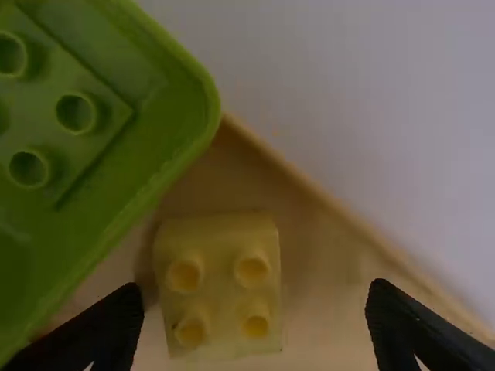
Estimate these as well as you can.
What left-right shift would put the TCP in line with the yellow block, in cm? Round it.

left by 1 centimetre

